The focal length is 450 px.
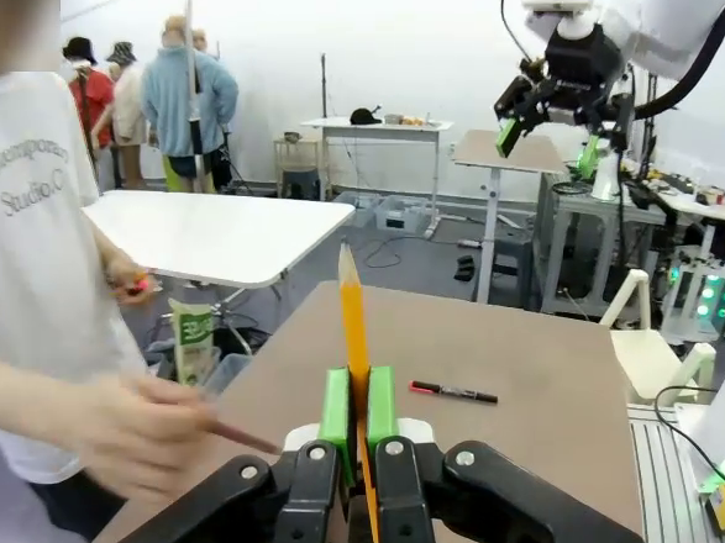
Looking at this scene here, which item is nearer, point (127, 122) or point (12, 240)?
point (12, 240)

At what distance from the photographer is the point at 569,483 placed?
476 mm

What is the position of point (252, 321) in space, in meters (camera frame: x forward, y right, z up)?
(2.512, -0.630, -0.286)

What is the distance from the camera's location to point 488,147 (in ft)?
8.015

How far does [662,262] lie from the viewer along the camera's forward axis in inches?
86.81

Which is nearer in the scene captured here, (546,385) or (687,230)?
(546,385)

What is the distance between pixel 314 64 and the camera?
157.27 inches

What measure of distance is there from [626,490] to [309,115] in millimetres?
4280

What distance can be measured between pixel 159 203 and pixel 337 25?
10.078ft

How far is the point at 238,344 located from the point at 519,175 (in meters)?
3.009

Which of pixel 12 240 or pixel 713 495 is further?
pixel 713 495

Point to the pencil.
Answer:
(356, 330)

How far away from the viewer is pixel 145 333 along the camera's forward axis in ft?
7.517

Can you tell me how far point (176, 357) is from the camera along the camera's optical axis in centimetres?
175.5

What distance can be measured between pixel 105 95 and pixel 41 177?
2.563 m

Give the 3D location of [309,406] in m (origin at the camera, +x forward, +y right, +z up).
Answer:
(0.614, -0.075, -0.192)

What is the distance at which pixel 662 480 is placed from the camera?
58.7cm

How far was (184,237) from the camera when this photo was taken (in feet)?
3.918
